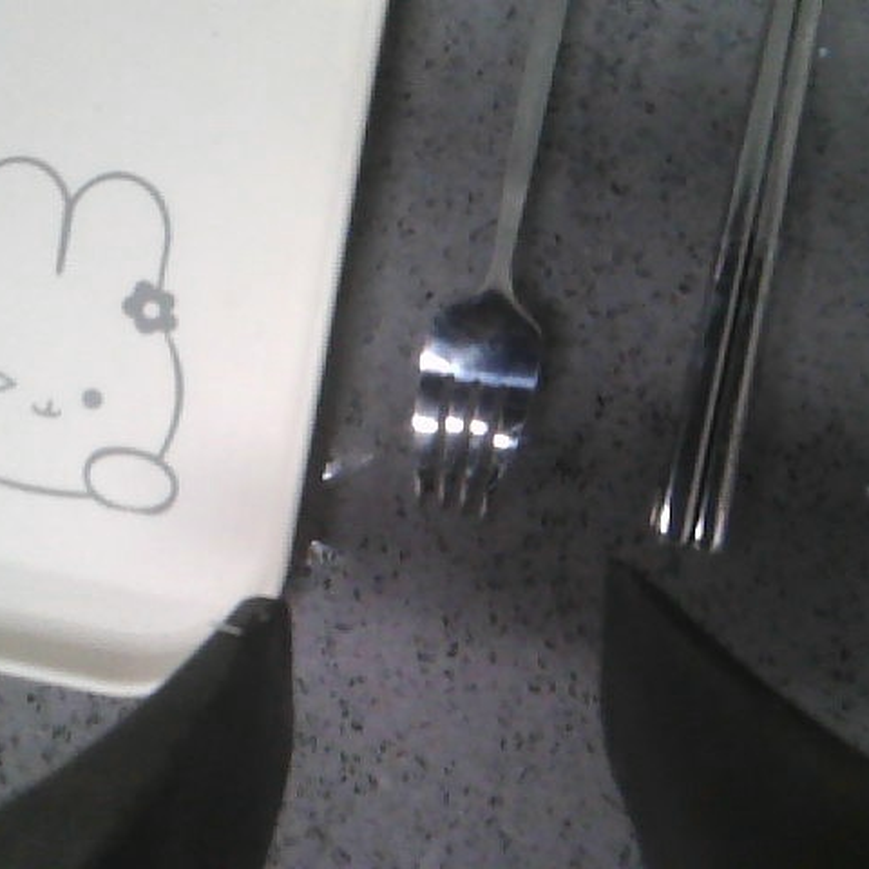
Q1. How do I reposition the tool tip sideways and up or down so it's aimed at the white plate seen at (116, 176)?
A1. left: 72mm, up: 51mm

Q2. How do I reposition the tool tip sideways and up or down so it's aimed at the fork seen at (482, 352)?
A2. right: 7mm, up: 16mm

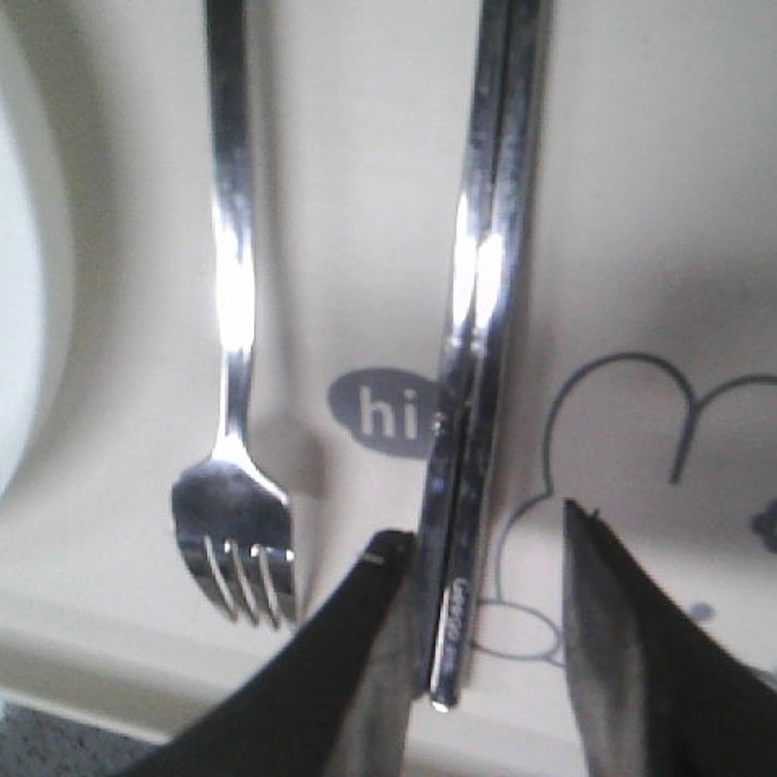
Q3. How do I reposition the tool tip sideways and up or down so it's aimed at the white plate seen at (18, 259)?
A3. left: 87mm, up: 38mm

